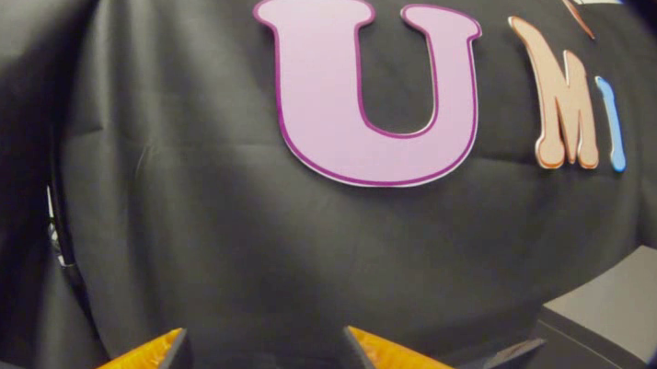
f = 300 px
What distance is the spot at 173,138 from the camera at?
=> 311 millimeters
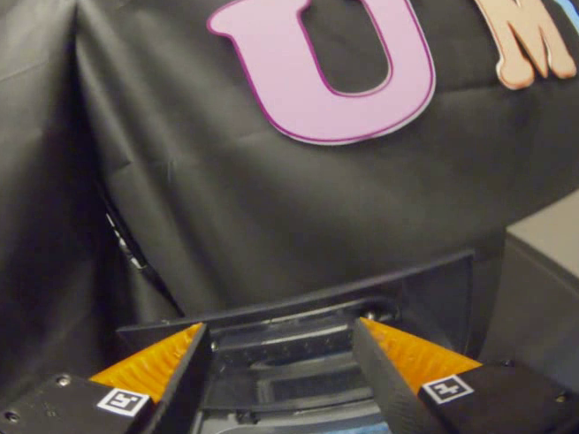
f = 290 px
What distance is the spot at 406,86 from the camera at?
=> 361 millimeters
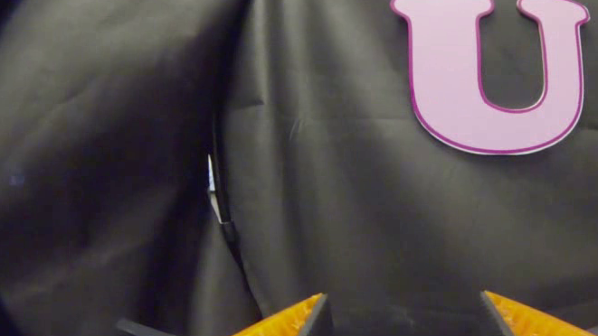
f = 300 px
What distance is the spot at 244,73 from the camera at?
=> 371 millimeters
